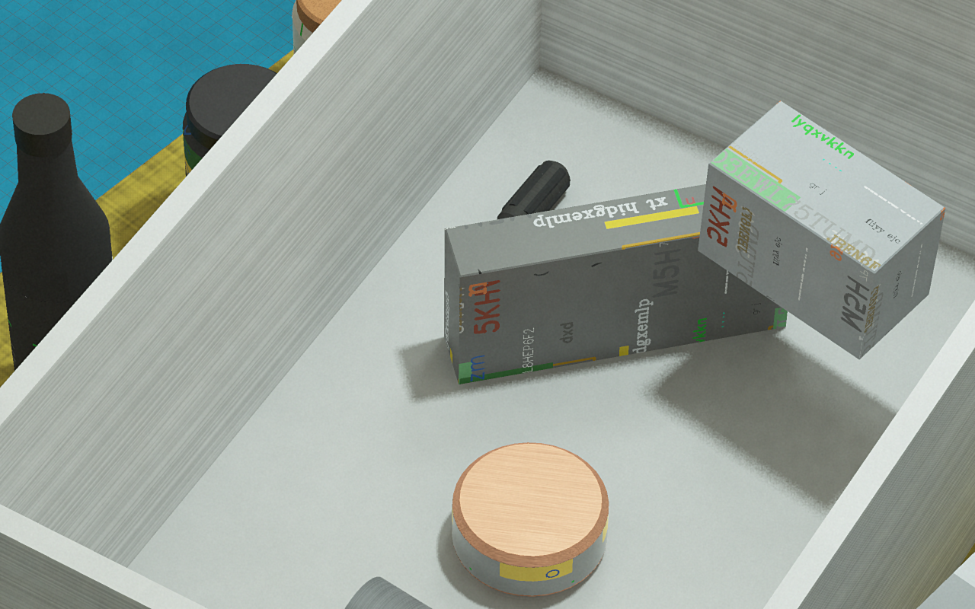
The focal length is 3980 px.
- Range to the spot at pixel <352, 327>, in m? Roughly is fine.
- About 2.3 metres
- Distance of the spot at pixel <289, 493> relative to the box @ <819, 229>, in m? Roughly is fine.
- About 0.3 metres
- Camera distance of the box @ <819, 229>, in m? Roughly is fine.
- About 2.1 metres
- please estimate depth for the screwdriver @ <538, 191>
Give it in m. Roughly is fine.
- About 2.3 metres
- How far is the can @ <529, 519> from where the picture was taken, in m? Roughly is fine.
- About 2.1 metres
